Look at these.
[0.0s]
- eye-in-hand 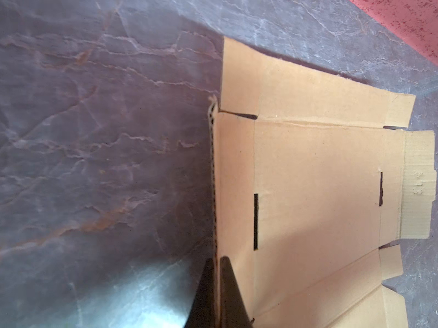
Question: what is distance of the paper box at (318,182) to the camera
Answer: 0.176 m

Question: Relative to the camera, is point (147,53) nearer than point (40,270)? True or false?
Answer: false

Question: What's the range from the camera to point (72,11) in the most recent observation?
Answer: 0.104 m

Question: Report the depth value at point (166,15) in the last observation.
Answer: 0.130 m

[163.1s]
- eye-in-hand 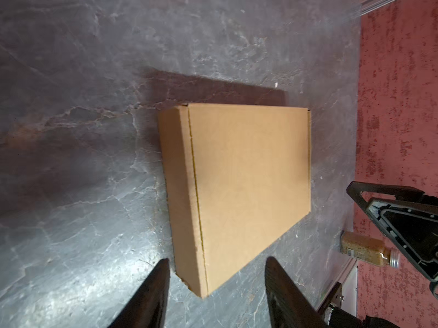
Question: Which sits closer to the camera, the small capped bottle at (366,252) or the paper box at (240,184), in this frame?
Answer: the paper box

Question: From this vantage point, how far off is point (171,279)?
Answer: 0.172 m

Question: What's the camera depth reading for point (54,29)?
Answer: 0.110 m

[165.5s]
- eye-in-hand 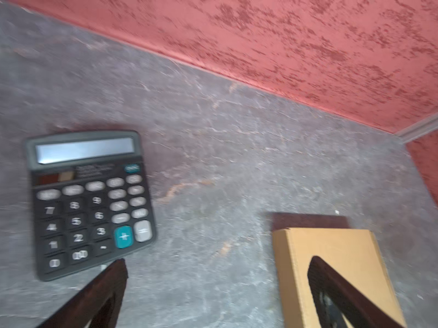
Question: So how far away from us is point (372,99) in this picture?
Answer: 0.554 m

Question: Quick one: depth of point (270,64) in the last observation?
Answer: 0.445 m

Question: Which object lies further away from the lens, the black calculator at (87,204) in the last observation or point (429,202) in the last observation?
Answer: point (429,202) in the last observation

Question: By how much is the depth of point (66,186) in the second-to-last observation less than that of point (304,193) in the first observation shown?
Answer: 0.049 m

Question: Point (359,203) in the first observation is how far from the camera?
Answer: 0.212 m

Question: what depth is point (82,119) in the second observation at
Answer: 0.122 m

